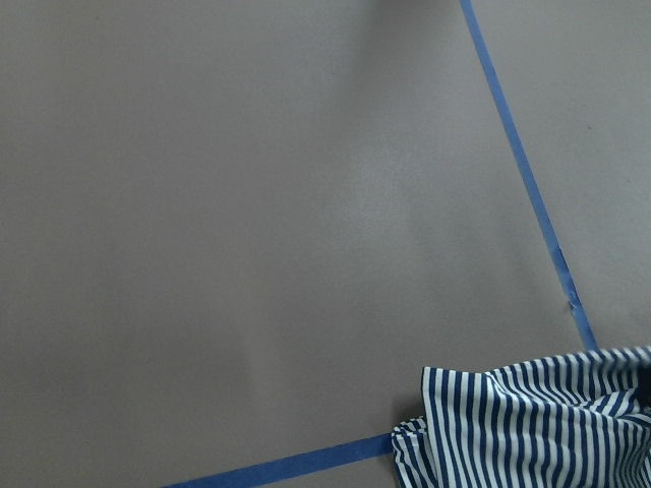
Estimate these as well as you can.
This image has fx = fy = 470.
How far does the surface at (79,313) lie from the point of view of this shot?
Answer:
24.3 centimeters
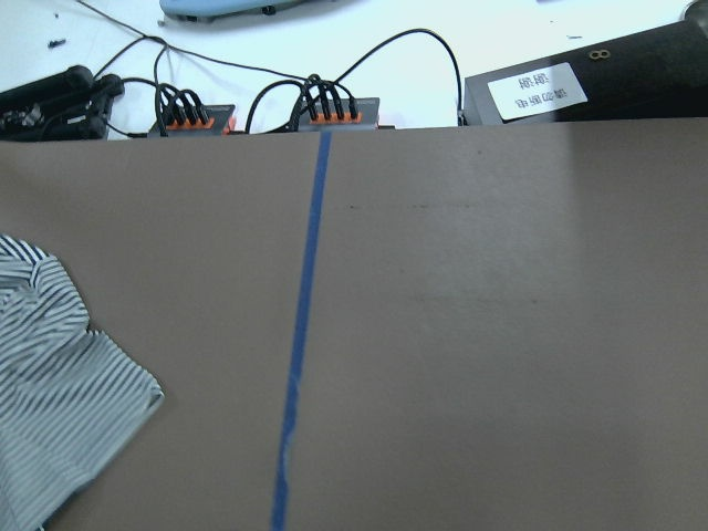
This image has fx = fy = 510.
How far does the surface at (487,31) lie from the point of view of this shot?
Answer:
61.6 centimeters
